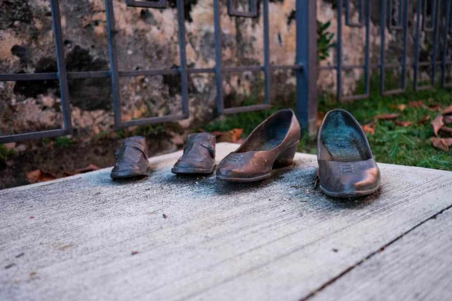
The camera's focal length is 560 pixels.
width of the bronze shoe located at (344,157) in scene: 8.5 cm
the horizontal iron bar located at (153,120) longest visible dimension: 12.9 cm
